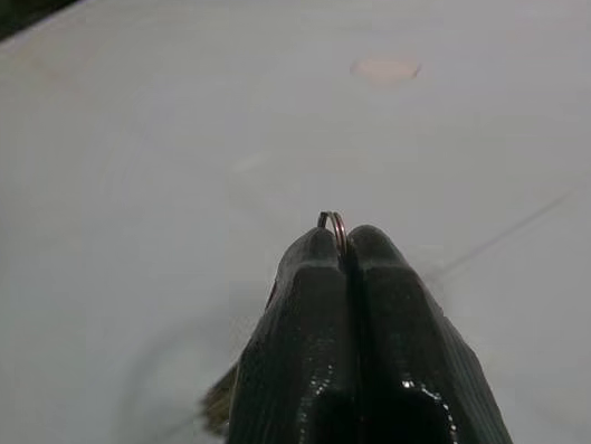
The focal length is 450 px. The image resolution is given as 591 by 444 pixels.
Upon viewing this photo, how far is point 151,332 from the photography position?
0.480 feet

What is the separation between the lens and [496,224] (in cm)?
17.4

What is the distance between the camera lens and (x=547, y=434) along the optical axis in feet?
0.358

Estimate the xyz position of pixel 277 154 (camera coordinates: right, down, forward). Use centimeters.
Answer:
(-0.9, -3.4, 23.2)

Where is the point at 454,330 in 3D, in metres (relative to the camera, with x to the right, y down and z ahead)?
(0.023, 0.016, 0.066)

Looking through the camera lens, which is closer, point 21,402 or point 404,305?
point 404,305

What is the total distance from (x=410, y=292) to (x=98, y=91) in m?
0.323

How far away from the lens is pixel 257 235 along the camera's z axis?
0.592 feet

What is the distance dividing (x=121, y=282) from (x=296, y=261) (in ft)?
0.353

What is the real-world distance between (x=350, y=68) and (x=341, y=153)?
11.9cm

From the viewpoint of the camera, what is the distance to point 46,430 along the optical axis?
12.3 cm

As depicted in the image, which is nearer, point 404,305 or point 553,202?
point 404,305

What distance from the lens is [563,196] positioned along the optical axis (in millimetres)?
184

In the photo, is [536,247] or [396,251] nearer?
[396,251]

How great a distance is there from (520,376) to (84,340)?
130 mm

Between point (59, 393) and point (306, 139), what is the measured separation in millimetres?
163

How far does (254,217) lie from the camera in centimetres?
19.0

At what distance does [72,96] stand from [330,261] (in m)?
0.313

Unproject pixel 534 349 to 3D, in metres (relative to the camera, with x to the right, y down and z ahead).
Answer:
(0.067, 0.036, 0.128)

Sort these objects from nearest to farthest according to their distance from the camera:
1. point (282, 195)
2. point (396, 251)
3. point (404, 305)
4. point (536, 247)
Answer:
1. point (404, 305)
2. point (396, 251)
3. point (536, 247)
4. point (282, 195)

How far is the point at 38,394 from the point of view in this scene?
0.132m

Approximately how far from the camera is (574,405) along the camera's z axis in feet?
0.374

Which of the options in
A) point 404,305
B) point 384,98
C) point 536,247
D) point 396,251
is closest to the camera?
point 404,305
